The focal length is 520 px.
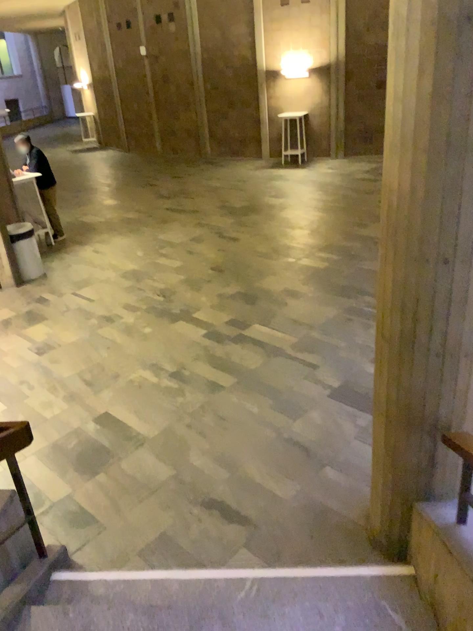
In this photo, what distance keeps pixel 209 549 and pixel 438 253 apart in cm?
215

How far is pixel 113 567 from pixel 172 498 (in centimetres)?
62

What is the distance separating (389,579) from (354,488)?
790 mm

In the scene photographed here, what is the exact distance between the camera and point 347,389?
176 inches

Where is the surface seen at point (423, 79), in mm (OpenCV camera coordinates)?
(666, -813, 1856)

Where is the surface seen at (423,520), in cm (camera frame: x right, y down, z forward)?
(90, 101, 251)

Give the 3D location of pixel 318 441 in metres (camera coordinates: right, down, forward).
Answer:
(0.61, 0.98, 3.89)

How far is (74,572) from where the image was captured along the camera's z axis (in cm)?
291

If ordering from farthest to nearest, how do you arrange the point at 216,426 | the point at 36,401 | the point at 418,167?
the point at 36,401, the point at 216,426, the point at 418,167

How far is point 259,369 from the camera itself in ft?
16.1

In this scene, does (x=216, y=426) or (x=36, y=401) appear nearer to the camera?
(x=216, y=426)

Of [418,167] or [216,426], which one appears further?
[216,426]

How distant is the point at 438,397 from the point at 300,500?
4.78 ft

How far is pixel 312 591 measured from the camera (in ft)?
8.67

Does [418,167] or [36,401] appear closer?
[418,167]

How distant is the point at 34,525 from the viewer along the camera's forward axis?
3037 millimetres

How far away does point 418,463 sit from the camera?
2.56 m

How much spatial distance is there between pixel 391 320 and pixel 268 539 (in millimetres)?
1619

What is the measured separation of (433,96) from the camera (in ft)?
6.10

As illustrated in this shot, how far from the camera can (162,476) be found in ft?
12.2

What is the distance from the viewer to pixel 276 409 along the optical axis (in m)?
4.30

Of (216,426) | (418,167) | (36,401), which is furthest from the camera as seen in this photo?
(36,401)

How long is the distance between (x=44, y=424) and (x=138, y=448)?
3.00 feet
